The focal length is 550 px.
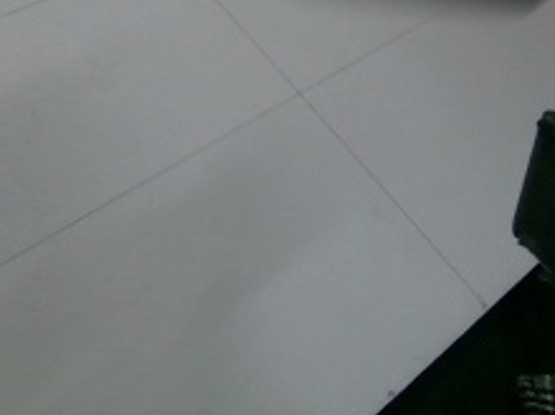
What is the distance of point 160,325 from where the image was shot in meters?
0.175

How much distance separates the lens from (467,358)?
0.702 feet

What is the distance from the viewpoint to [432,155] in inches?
9.07

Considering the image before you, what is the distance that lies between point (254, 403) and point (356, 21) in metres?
0.170

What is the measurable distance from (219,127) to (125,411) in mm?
106

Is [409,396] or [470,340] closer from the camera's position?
[409,396]

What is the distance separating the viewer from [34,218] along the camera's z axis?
0.178 metres

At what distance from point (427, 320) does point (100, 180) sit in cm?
12.5

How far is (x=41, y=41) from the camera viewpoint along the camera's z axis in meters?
0.207

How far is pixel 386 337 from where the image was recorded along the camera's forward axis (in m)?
0.193

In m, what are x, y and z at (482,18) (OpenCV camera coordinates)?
(0.097, -0.091, 0.271)

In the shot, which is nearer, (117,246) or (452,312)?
(117,246)

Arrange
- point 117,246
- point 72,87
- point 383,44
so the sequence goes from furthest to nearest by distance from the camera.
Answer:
point 383,44 → point 72,87 → point 117,246

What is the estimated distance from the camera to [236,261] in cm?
19.0

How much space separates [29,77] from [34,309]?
9.0 cm

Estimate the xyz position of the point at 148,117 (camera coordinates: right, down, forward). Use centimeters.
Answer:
(-5.0, -3.4, 20.5)

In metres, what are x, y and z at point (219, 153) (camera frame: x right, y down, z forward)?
(-0.022, -0.021, 0.206)

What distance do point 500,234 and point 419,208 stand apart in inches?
1.31

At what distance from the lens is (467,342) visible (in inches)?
8.32

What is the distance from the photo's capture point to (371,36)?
249mm

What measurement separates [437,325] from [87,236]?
124 mm

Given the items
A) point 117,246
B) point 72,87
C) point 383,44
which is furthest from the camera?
point 383,44

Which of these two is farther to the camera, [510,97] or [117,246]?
[510,97]
